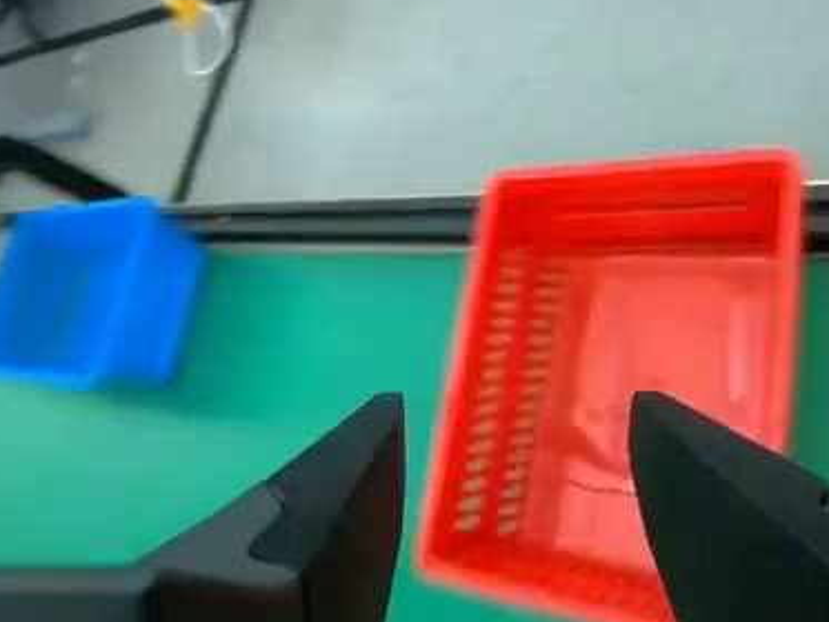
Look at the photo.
the red basket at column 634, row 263 approach depth from the fingertips (cm): 18.9
the red basket offset left or right of the gripper (cm; use signs: + is right): 6.6
